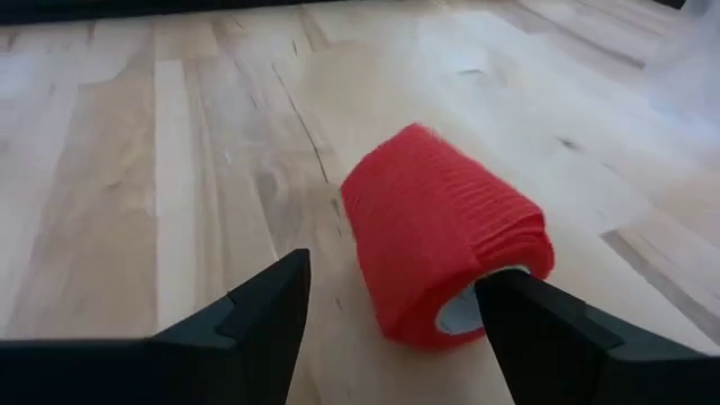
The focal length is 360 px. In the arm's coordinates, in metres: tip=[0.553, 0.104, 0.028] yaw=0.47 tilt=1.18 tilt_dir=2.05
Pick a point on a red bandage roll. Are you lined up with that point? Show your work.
Red bandage roll: pixel (443, 253)
Spot straight below the gripper: (397, 266)
Gap right in the image ≈ 0.009 m
Gap up in the image ≈ -0.010 m (as if seen from straight overhead; perspective puts the point's pixel above the landing spot)
Image right, in the arm's axes = (cos(yaw), sin(yaw)) = (cos(0.47), sin(0.47)) = (0.892, 0.453)
Image up, in the arm's axes = (-sin(yaw), cos(yaw)) = (-0.453, 0.892)
Move = gap right × image right + gap up × image up = 0.009 × (0.892, 0.453) + (-0.010) × (-0.453, 0.892) = (0.013, -0.005) m
Goal = tip + move = (0.553, 0.104) + (0.013, -0.005) = (0.566, 0.099) m
Distance to move = √(0.013² + (-0.005)²) = 0.014 m
Lined up (within 0.02 m)? 0.014 < 0.02, so yes
